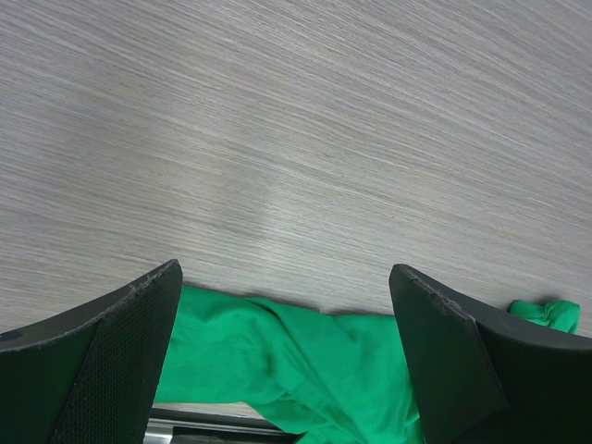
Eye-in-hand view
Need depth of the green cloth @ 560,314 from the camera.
approximately 0.395 metres

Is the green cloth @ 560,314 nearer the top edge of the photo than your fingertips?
no

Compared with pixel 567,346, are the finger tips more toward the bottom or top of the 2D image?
top

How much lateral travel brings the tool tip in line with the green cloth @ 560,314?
right 0.294 metres

